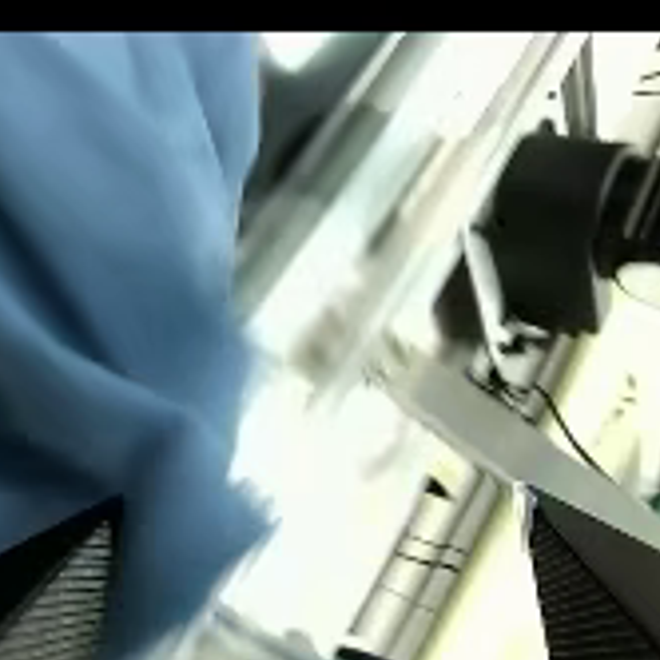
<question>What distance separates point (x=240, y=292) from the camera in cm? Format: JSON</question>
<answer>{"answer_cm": 46.4}</answer>
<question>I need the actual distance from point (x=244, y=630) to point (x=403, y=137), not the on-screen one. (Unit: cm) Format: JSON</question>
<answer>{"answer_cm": 28.1}</answer>
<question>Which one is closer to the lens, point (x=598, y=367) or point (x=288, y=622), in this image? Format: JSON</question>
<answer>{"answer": "point (x=288, y=622)"}</answer>
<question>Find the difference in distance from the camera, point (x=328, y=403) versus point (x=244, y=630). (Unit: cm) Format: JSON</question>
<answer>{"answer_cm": 7.3}</answer>
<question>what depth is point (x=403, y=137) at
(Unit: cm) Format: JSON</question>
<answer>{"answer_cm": 54.3}</answer>
